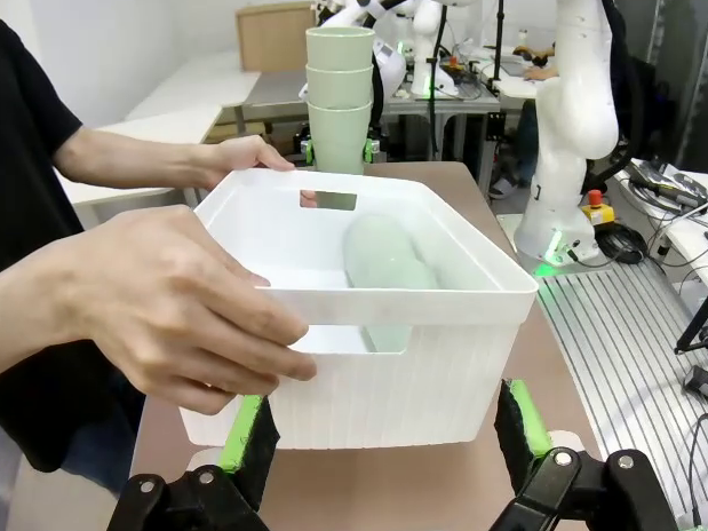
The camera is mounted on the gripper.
* **point (63, 58) camera distance (cm):** 137
* **distance point (76, 88) to point (63, 58) (cm):** 17
* **camera-to-point (56, 229) distance (cm):** 46
* **front-most of point (506, 48), point (76, 88):** point (76, 88)
* **point (677, 84) or point (25, 295) in front:** point (25, 295)
* **Distance (point (677, 84), point (25, 295)) (cm):** 367
* **range to point (100, 179) (cm):** 52
* **Euclidean point (506, 48)–point (56, 229) (cm):** 291
